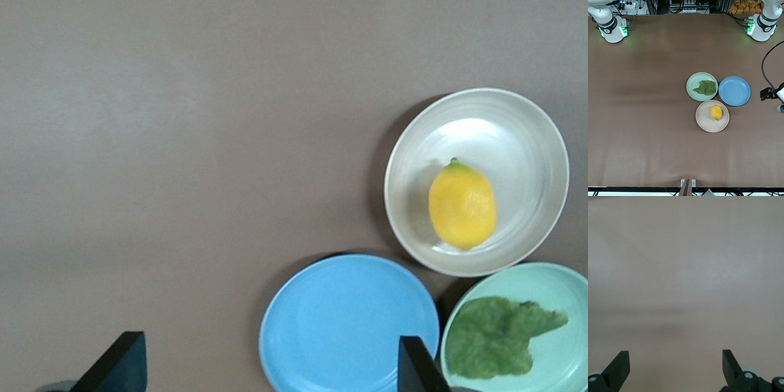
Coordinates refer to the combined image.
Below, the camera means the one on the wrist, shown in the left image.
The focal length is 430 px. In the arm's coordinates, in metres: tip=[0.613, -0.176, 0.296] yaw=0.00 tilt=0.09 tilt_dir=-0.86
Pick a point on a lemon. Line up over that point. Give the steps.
Lemon: at (462, 204)
Spot straight below the gripper: (273, 208)
Gap right in the picture ≈ 0.182 m
Gap up in the picture ≈ 0.010 m
Picture right, in the arm's axes = (cos(yaw), sin(yaw)) = (cos(0.00), sin(0.00)) = (1.000, 0.000)
Picture up, in the arm's axes = (-sin(yaw), cos(yaw)) = (0.000, 1.000)
Move = gap right × picture right + gap up × picture up = 0.182 × (1.000, 0.000) + 0.010 × (0.000, 1.000) = (0.182, 0.010) m
New position = tip + move = (0.613, -0.176) + (0.182, 0.010) = (0.795, -0.166) m
Length of the move = √(0.182² + 0.010²) = 0.182 m
Lined up already (within 0.02 m)? 0.182 ≥ 0.02, so no
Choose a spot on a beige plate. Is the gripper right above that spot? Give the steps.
Beige plate: at (524, 145)
Spot straight below the gripper: (273, 208)
Gap right in the picture ≈ 0.269 m
Gap up in the picture ≈ 0.063 m
Picture right, in the arm's axes = (cos(yaw), sin(yaw)) = (cos(0.00), sin(0.00)) = (1.000, 0.000)
Picture up, in the arm's axes = (-sin(yaw), cos(yaw)) = (0.000, 1.000)
Move = gap right × picture right + gap up × picture up = 0.269 × (1.000, 0.000) + 0.063 × (0.000, 1.000) = (0.269, 0.063) m
New position = tip + move = (0.613, -0.176) + (0.269, 0.063) = (0.882, -0.113) m
Length of the move = √(0.269² + 0.063²) = 0.276 m
Lined up (within 0.02 m)? 0.276 ≥ 0.02, so no
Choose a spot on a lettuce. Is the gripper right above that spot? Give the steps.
Lettuce: at (498, 335)
Spot straight below the gripper: (273, 208)
Gap right in the picture ≈ 0.256 m
Gap up in the picture ≈ -0.157 m
Picture right, in the arm's axes = (cos(yaw), sin(yaw)) = (cos(0.00), sin(0.00)) = (1.000, 0.000)
Picture up, in the arm's axes = (-sin(yaw), cos(yaw)) = (0.000, 1.000)
Move = gap right × picture right + gap up × picture up = 0.256 × (1.000, 0.000) + (-0.157) × (0.000, 1.000) = (0.256, -0.157) m
New position = tip + move = (0.613, -0.176) + (0.256, -0.157) = (0.869, -0.333) m
Length of the move = √(0.256² + (-0.157)²) = 0.300 m
Lined up (within 0.02 m)? 0.300 ≥ 0.02, so no
